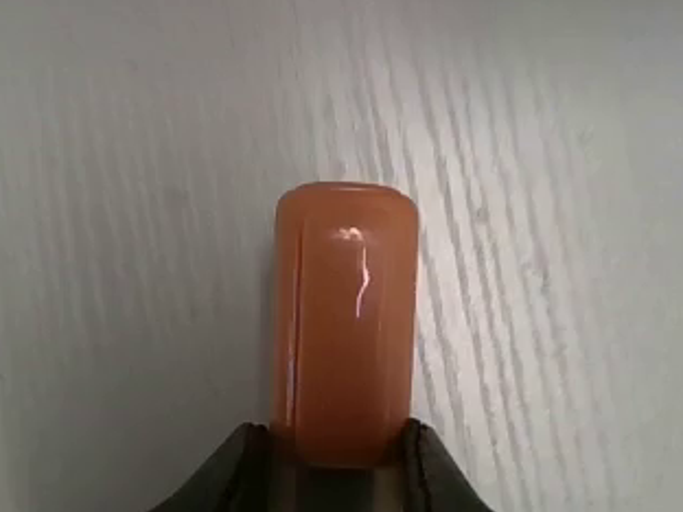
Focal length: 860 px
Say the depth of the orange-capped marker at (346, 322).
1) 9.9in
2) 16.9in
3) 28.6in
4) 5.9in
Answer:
4
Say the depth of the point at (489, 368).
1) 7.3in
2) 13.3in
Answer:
1
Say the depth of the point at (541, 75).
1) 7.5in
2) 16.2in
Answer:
1
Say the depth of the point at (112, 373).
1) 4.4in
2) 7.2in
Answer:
2
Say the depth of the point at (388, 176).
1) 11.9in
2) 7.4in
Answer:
2
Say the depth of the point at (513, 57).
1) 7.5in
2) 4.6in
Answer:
1
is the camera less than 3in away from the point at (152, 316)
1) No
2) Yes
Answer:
1
